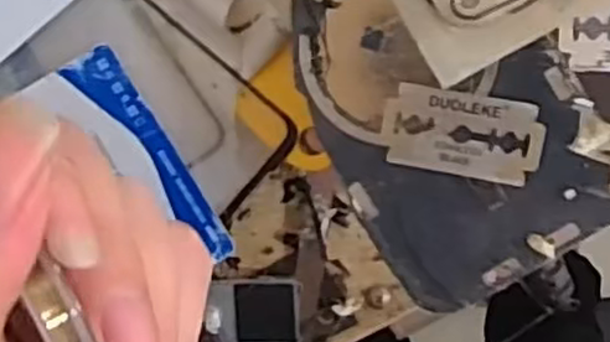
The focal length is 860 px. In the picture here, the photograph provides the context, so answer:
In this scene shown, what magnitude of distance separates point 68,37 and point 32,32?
0.012 metres

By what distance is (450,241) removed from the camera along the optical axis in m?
0.235

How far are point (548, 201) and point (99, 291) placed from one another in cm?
12.6

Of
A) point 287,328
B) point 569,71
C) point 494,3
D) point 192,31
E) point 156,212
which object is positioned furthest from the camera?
point 287,328

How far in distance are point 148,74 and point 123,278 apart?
0.481ft

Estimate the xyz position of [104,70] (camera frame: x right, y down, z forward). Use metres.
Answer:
(-0.068, -0.034, 0.292)

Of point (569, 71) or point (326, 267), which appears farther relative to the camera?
point (326, 267)

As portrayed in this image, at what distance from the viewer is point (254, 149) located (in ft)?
0.992

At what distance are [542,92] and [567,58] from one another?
0.011 m

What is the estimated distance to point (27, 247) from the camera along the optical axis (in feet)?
0.471

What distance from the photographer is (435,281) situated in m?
0.238

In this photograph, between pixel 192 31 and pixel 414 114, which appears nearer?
pixel 414 114

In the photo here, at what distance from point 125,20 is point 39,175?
0.162 metres

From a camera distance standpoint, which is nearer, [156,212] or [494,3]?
[494,3]

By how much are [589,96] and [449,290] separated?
0.212ft

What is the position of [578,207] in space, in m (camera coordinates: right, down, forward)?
(0.073, 0.010, 0.229)

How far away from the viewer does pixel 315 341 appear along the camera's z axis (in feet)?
1.064

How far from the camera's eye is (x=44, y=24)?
11.49 inches

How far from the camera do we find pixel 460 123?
0.229 m

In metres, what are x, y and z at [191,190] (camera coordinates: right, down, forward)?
(-0.040, 0.007, 0.301)

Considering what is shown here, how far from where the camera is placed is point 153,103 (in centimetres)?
29.7

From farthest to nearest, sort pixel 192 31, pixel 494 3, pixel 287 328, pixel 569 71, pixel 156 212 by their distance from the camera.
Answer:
pixel 287 328 → pixel 192 31 → pixel 569 71 → pixel 156 212 → pixel 494 3

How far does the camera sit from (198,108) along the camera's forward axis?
0.299 m
